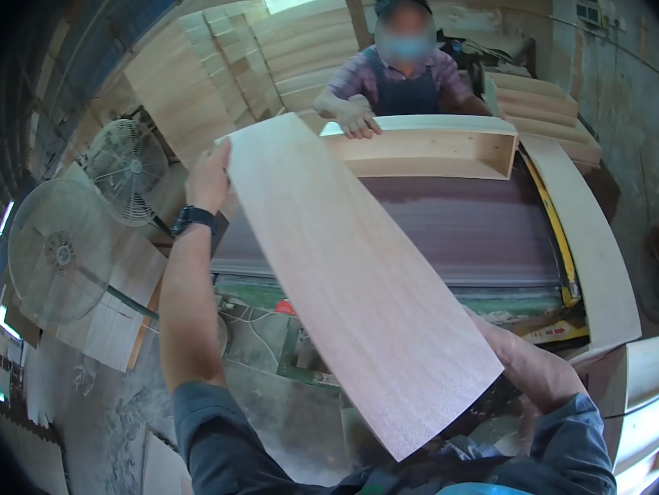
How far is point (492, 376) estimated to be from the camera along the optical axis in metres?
0.222

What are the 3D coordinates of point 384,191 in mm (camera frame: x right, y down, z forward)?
(155, -160, 696)

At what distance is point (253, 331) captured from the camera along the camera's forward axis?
1.389 metres

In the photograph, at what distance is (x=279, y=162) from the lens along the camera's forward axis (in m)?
0.371

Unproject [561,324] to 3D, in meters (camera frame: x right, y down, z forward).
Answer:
(0.522, 0.176, 0.372)

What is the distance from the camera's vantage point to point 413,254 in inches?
11.83

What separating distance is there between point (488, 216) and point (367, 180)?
35.8 cm

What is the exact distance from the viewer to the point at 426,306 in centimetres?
26.9

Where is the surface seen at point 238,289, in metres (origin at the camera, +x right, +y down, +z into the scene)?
(-0.256, 0.116, 0.679)

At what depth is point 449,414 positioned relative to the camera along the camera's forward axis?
20.5 cm

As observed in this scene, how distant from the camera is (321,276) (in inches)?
11.20

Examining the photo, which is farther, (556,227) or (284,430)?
(284,430)

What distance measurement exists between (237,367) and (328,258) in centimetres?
130.2

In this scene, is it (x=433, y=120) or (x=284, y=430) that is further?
(x=284, y=430)

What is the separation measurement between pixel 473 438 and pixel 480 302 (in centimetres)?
37.1

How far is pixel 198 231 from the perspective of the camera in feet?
0.972

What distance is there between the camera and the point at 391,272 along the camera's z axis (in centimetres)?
28.8

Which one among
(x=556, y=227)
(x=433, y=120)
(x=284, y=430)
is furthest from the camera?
(x=284, y=430)

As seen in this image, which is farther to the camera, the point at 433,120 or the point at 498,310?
the point at 433,120

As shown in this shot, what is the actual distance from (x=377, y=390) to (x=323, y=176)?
11.19 inches

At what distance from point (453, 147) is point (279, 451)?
1.477 metres

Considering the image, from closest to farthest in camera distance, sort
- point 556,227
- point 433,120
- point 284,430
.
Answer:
point 556,227, point 433,120, point 284,430

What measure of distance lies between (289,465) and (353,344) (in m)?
1.181
